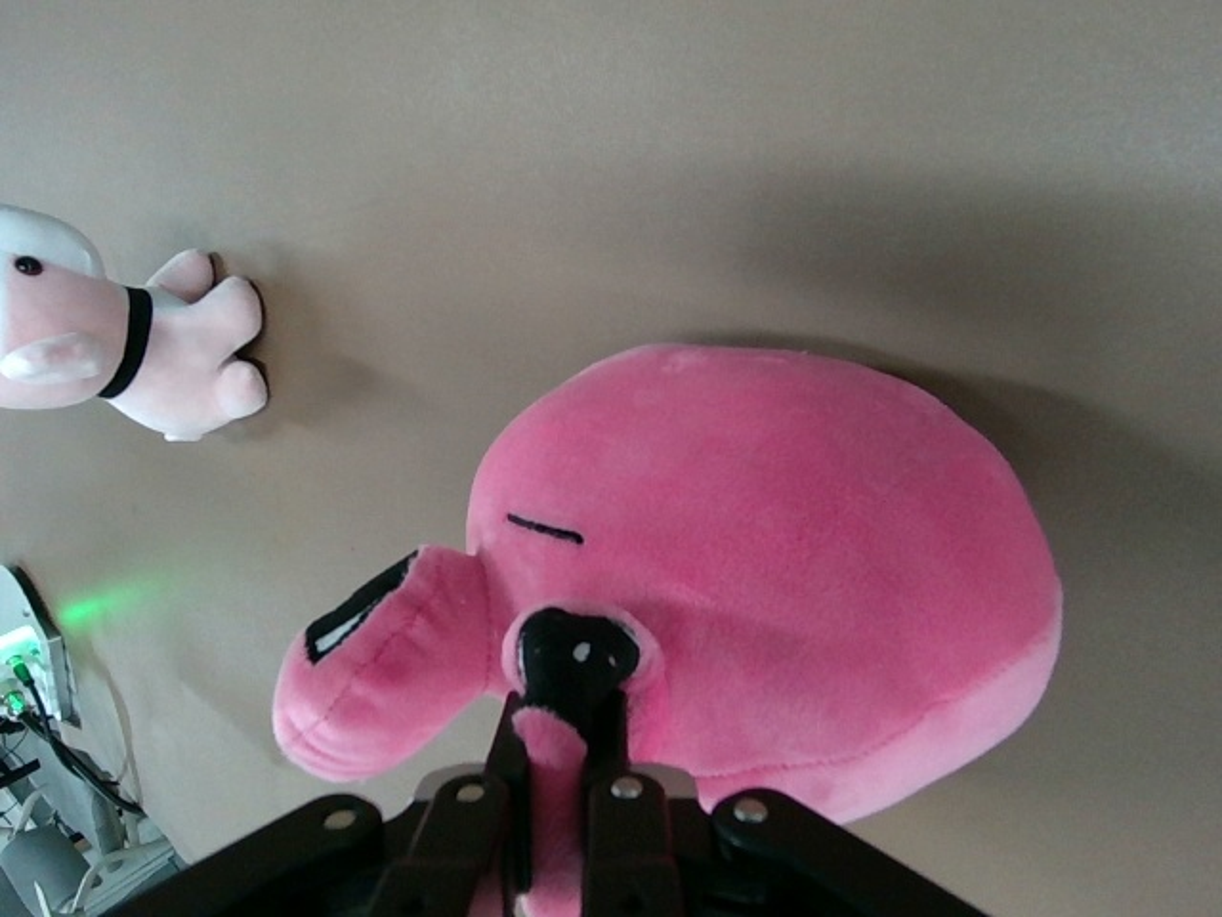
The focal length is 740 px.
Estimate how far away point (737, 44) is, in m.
0.266
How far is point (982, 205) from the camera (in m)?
0.236
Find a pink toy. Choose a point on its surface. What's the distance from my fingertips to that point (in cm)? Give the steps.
Where the fingertips would meet: pixel (567, 730), depth ≈ 16.4 cm
Pink toy: pixel (816, 554), depth ≈ 17.9 cm
Forward = object depth - fingertip depth = 17.9 - 16.4 = 1.5 cm
Right of the fingertips ≈ 5.9 cm
Down from the fingertips ≈ -3.7 cm
Total distance = √(forward² + right² + down²) = √(1.5² + 5.9² + (-3.7)²) = 7.1 cm
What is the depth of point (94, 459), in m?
0.743
